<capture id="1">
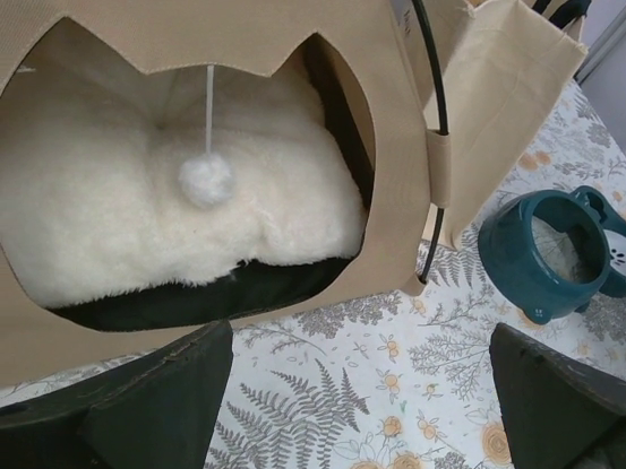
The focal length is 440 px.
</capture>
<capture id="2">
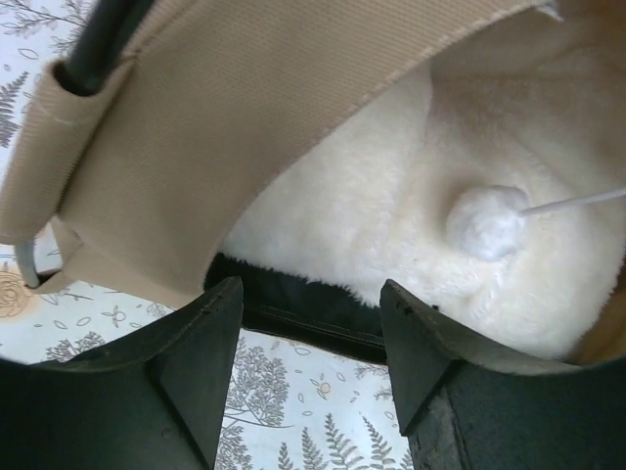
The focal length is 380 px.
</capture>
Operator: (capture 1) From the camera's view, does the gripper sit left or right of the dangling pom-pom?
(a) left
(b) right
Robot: b
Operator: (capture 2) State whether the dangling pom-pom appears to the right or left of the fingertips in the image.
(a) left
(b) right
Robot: b
